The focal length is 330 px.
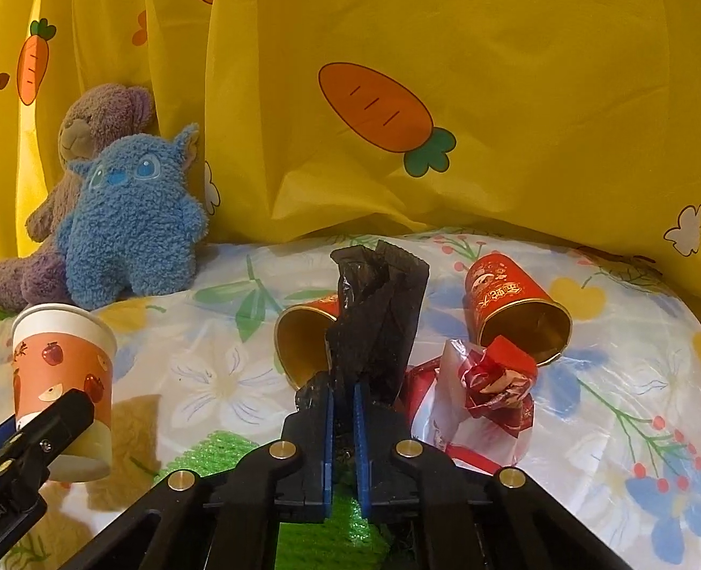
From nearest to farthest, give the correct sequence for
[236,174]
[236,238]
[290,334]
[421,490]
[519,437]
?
[421,490], [519,437], [290,334], [236,174], [236,238]

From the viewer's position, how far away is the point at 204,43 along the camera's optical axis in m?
0.281

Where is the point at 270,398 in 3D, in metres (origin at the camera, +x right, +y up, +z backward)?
(-0.054, -0.076, -0.209)

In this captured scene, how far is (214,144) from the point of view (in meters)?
0.296

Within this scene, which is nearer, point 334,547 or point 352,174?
point 334,547

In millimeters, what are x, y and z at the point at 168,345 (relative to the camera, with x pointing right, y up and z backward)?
(-156, -50, -249)

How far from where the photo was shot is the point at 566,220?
285 millimetres

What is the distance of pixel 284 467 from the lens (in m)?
0.070

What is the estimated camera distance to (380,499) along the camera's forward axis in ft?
0.203

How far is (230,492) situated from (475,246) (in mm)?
320

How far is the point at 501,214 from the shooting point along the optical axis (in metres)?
0.323

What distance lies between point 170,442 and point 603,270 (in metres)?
0.424

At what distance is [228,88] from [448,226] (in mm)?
274

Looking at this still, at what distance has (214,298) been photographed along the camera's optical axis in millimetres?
285

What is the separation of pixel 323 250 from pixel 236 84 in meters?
0.192

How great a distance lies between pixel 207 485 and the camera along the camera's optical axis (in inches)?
2.49

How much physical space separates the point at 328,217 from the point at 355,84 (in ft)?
0.493

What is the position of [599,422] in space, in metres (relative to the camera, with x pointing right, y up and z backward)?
(0.171, -0.090, -0.164)

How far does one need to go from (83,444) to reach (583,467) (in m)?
0.272

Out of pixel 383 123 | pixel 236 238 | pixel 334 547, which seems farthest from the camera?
pixel 236 238

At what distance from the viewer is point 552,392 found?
0.195 metres

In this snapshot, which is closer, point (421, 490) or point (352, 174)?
point (421, 490)

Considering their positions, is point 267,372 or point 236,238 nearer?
point 267,372
